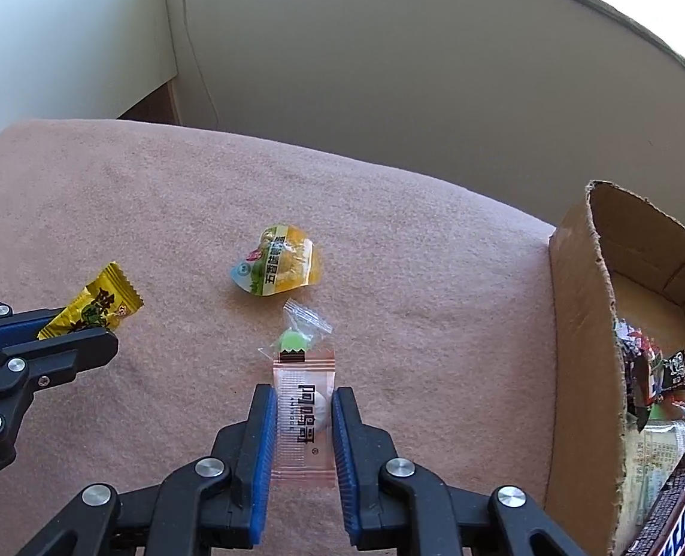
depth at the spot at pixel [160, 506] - 5.7cm
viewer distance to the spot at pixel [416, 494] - 6.8cm
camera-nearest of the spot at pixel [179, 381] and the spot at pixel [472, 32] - the spot at pixel [179, 381]
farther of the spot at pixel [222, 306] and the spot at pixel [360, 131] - the spot at pixel [360, 131]
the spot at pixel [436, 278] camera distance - 20.2cm
